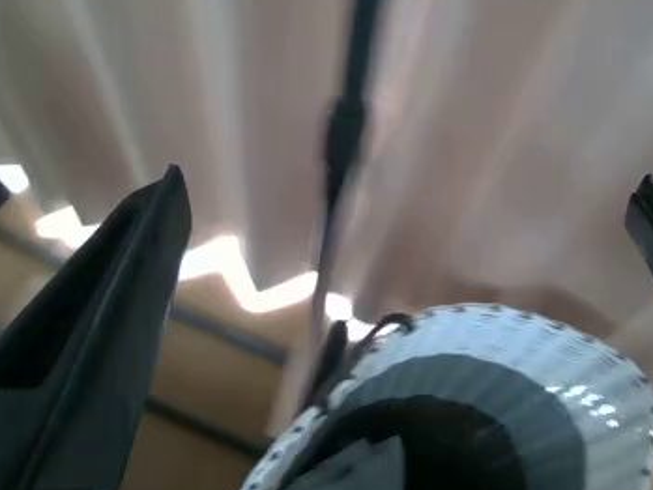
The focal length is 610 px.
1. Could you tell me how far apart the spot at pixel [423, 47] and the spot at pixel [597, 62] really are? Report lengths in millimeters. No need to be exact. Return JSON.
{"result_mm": 172}
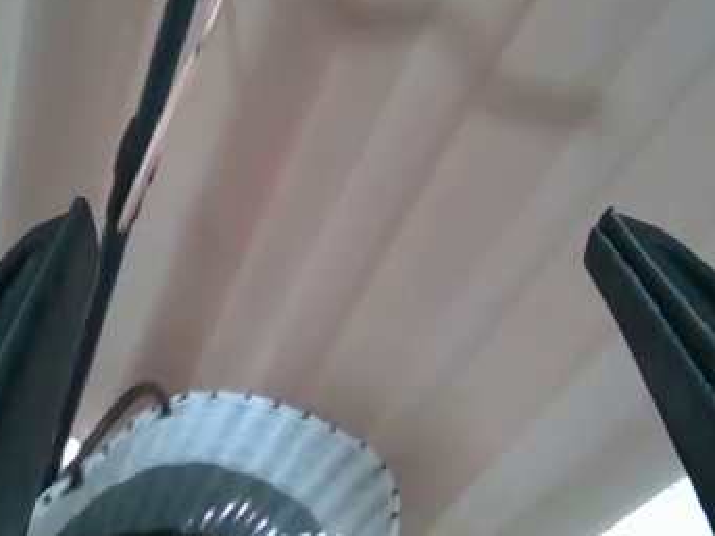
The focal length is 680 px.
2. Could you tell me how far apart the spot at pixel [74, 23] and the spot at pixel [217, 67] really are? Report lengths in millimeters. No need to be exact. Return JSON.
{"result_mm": 157}
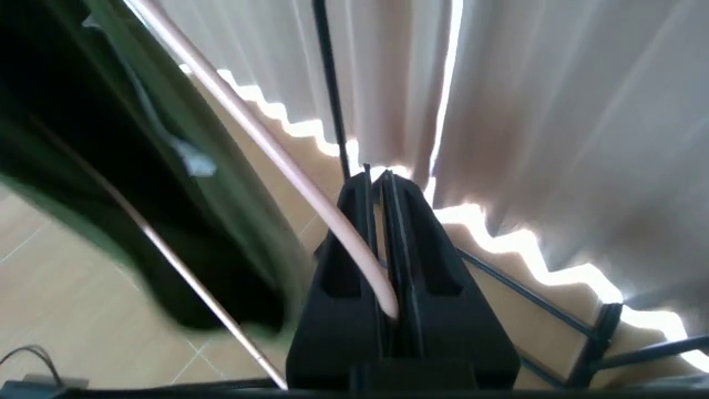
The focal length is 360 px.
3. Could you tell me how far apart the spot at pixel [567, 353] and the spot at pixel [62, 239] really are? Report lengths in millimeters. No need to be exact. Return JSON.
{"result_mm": 1623}
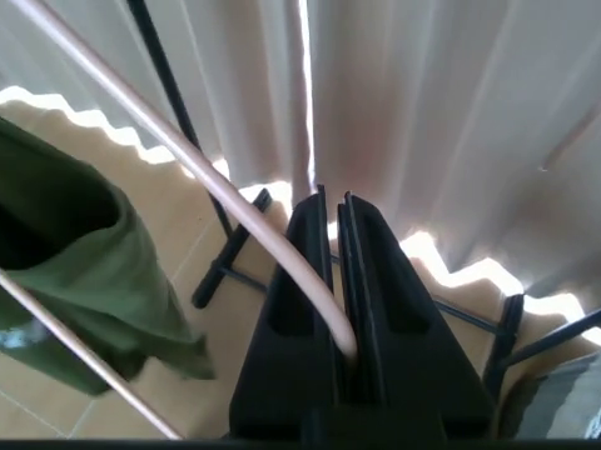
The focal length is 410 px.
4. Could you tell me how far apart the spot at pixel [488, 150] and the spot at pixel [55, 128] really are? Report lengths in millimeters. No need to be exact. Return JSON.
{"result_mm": 1278}
